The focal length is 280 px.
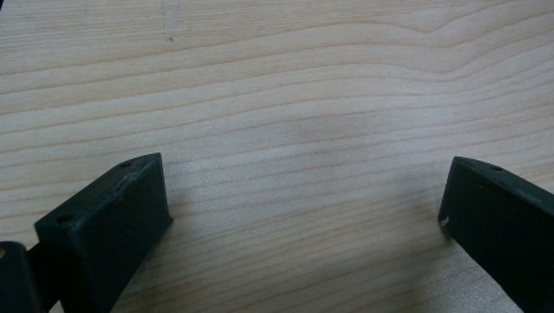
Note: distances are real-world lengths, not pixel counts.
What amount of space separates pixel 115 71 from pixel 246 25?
62mm

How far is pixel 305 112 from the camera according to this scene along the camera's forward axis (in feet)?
0.371

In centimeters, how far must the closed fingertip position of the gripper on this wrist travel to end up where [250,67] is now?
5.2

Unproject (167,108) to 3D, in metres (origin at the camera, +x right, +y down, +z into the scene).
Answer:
(-0.044, -0.019, 0.114)

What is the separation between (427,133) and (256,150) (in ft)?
0.218

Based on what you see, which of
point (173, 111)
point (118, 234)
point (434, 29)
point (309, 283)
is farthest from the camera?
point (434, 29)

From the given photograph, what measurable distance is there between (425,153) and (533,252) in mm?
50

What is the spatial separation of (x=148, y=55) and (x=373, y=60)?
0.327ft

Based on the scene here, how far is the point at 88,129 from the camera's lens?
0.109 meters

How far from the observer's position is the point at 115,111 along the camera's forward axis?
0.113 metres

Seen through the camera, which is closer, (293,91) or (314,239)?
(314,239)

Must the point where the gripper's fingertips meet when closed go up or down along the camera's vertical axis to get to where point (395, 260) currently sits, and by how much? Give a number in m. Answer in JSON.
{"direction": "down", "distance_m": 0.026}

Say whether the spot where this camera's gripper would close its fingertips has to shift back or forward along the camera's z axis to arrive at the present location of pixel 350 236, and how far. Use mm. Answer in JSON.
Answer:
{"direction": "back", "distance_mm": 21}

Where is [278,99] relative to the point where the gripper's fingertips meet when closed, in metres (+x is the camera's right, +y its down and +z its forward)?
(-0.009, -0.031, 0.002)

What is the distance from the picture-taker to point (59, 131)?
10.9 cm

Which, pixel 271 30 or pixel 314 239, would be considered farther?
pixel 271 30

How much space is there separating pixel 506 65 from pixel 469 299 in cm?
10.2

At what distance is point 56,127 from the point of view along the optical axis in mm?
110

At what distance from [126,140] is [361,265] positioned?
0.095 meters

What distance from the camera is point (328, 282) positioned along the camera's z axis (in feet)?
0.286

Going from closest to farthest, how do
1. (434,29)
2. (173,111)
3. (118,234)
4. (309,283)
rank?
(118,234) < (309,283) < (173,111) < (434,29)

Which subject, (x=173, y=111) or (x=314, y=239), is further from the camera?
(x=173, y=111)

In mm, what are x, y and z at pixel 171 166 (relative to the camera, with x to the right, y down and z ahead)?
(-38, 3, 103)

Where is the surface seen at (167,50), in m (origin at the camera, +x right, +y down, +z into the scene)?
(-0.049, -0.048, 0.127)

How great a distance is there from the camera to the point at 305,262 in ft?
0.294

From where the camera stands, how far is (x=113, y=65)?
0.123 m

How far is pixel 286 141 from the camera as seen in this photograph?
0.108 meters
